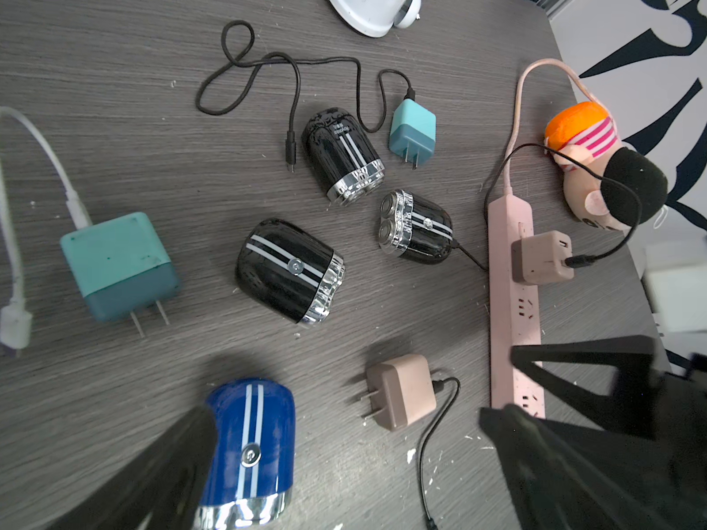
So how much further back is the spot at x=482, y=27 than the blue shaver seen at x=252, y=441, then? Measure in cm.
Answer: 26.8
the depth at the beige adapter seen at x=543, y=257? Measure in cm.
Answer: 27.9
How far off is the pink power strip seen at x=510, y=293 from whoever took this picture? Measure in cm.
Answer: 30.2
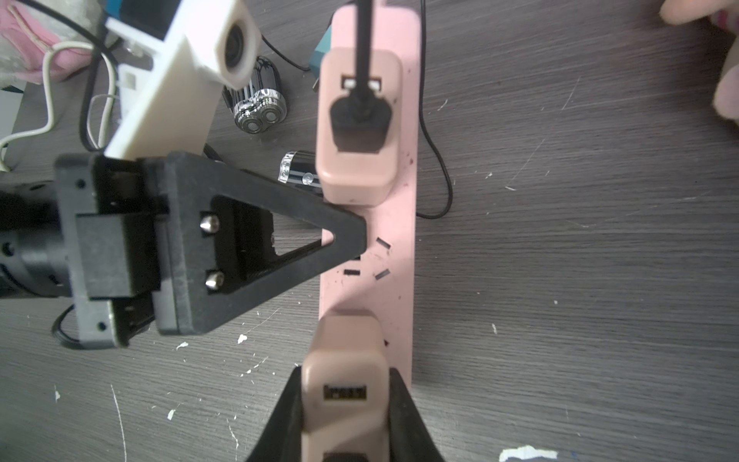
So how much further back is the desk seen at x=559, y=280 than the pink power strip seen at x=371, y=280, then? Measure in cm.
Answer: 6.6
the depth at the electric shaver seen at x=260, y=108? Measure in cm.
Answer: 25.4
How far off is the spot at x=610, y=50 from whoever took this picture? Measure in cm.
Answer: 19.1
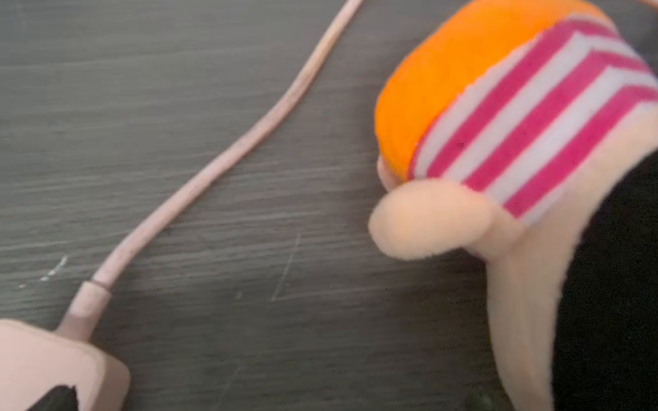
So how much further back is the spot at x=207, y=309 than the spot at x=479, y=198, then? Measure in cm.
Answer: 2.5
the depth at the spot at x=557, y=319? Measure in cm.
Answer: 10.4
How far off is the spot at x=591, y=77 from whoever took this picture? Measure in cm.
Answer: 11.3
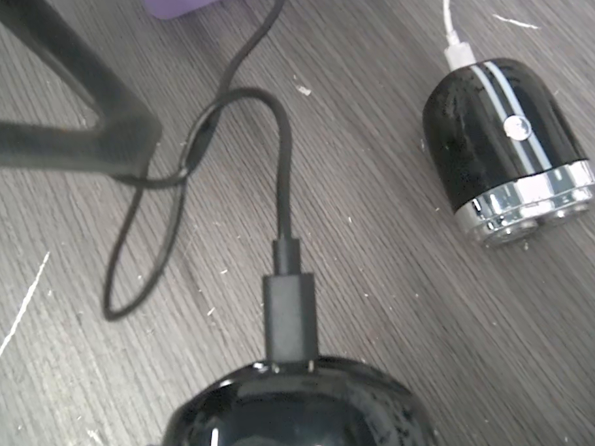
the depth at the electric shaver seen at x=294, y=416? Measure in cm.
Answer: 7.4
How far off is the spot at x=413, y=236 from whoever took this picture? Measure in cm.
Answer: 18.7
